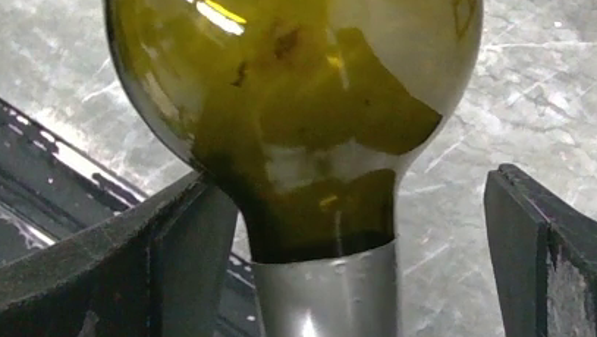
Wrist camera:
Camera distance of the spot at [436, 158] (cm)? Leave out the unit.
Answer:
42.4
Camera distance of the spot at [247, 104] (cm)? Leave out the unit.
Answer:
10.6
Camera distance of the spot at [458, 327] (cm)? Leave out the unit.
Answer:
43.5
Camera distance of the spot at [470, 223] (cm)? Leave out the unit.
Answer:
42.5
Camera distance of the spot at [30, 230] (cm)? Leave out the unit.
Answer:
48.0
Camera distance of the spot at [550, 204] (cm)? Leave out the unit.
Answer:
10.8
